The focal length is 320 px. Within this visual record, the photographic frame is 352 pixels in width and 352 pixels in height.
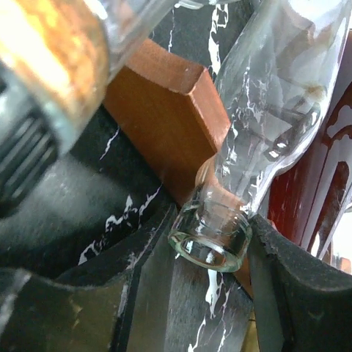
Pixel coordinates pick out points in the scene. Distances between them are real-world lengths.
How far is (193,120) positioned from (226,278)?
0.467 feet

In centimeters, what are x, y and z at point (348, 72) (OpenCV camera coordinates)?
(15.0, -9.1, 25.9)

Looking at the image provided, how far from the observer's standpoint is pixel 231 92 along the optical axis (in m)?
0.15

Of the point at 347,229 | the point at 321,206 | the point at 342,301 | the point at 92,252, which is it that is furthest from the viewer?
the point at 347,229

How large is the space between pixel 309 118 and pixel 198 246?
0.281ft

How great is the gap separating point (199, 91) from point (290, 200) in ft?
0.47

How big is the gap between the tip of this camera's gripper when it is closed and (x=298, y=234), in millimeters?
89

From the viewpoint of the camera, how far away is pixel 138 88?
0.10m

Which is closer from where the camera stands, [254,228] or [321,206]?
[254,228]

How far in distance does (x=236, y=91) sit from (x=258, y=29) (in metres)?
0.04

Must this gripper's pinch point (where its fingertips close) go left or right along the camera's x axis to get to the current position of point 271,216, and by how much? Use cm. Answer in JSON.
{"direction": "right", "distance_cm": 4.9}

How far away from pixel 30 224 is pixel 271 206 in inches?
6.26

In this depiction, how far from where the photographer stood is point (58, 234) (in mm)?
108

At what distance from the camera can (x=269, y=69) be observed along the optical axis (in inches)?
6.11

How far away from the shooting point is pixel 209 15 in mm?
201

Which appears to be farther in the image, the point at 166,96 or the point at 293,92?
the point at 293,92

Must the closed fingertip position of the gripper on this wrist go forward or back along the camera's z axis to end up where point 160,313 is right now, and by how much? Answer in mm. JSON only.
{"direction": "back", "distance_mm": 38}

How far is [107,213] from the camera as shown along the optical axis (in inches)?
4.94

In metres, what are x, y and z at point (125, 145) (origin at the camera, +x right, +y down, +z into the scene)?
(-0.020, -0.013, 0.135)

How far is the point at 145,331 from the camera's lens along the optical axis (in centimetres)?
8.6

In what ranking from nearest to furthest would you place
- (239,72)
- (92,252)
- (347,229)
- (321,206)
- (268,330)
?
(268,330), (92,252), (239,72), (321,206), (347,229)

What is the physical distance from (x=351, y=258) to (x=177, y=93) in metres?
0.26

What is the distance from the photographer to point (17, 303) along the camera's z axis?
3.8 cm

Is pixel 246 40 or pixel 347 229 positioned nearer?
pixel 246 40

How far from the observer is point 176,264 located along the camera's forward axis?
0.16 metres

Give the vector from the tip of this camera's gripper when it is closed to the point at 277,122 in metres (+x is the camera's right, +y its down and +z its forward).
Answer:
(0.033, -0.045, 0.000)

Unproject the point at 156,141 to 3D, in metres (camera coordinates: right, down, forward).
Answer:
(-0.007, -0.013, 0.122)
